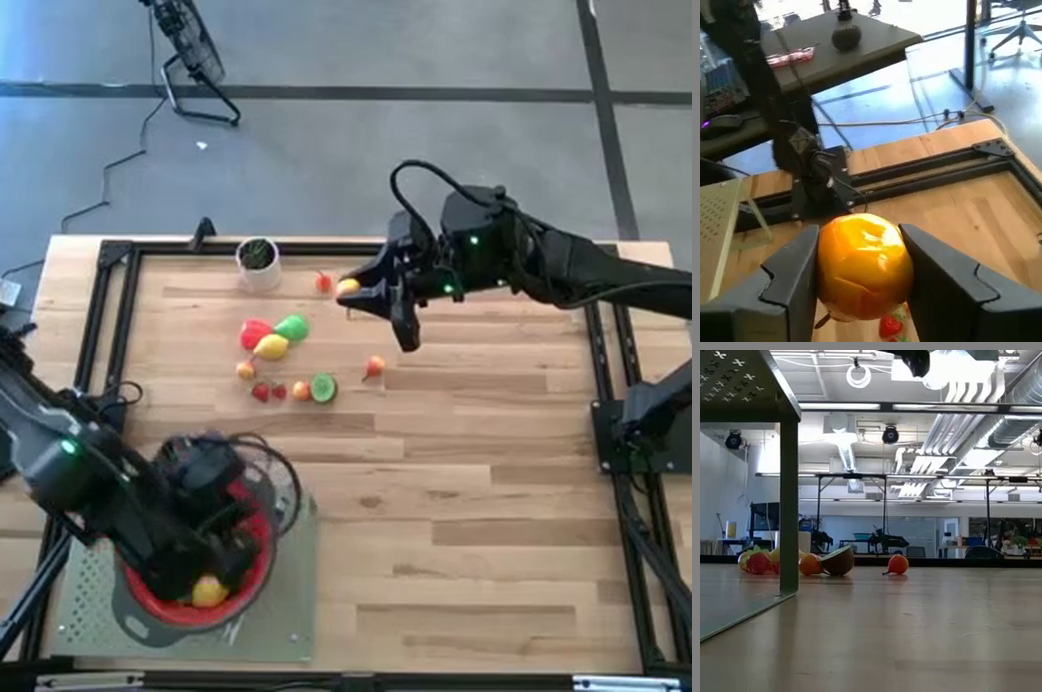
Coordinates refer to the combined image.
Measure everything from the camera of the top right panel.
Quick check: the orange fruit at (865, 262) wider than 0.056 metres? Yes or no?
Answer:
no
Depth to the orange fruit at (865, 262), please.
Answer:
around 0.084 metres
